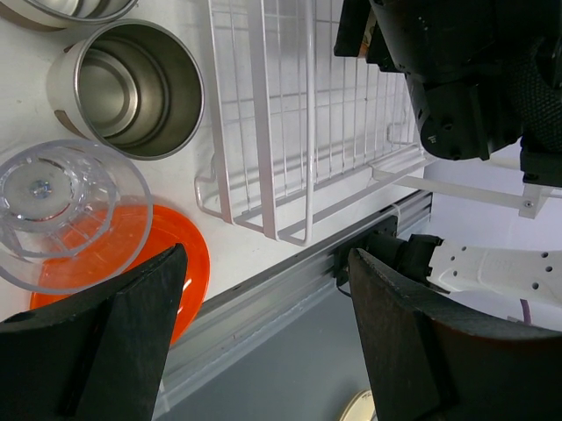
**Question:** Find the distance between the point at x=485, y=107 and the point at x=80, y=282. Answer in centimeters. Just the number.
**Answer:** 23.3

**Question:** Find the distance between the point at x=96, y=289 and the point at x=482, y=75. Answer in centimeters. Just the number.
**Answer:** 17.4

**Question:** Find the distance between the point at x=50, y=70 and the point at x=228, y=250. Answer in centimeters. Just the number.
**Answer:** 23.0

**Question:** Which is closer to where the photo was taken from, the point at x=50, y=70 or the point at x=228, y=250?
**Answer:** point at x=50, y=70

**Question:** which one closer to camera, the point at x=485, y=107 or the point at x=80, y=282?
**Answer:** point at x=485, y=107

